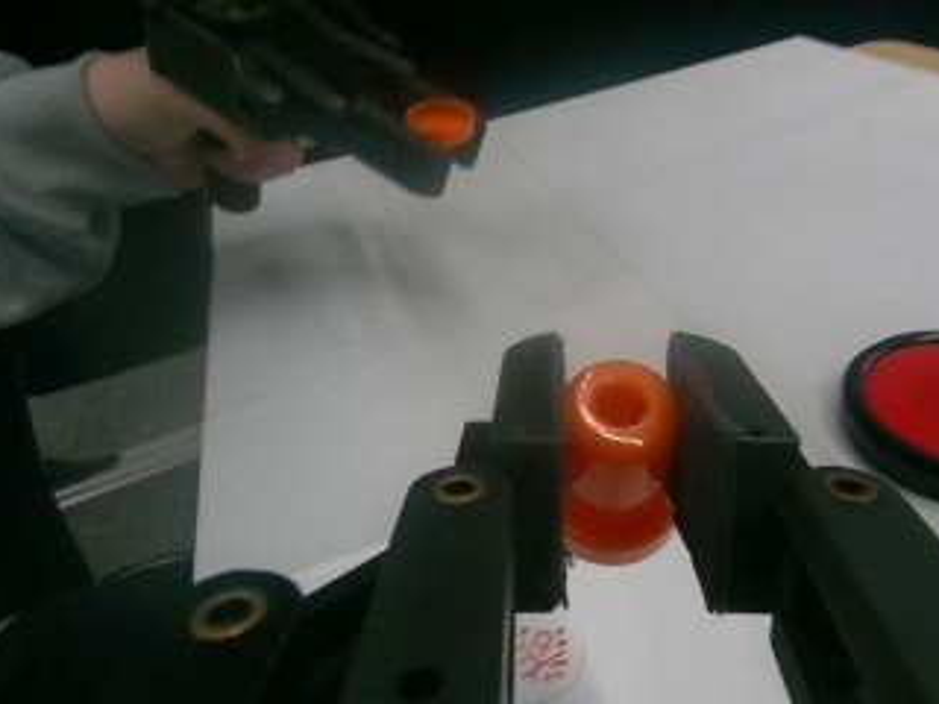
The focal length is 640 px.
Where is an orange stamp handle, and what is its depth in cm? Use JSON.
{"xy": [620, 459], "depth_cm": 8.9}
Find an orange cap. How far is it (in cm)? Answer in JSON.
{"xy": [441, 121], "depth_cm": 25.0}
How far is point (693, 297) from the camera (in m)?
0.281
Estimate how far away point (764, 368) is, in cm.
24.1
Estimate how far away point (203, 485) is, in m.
0.232
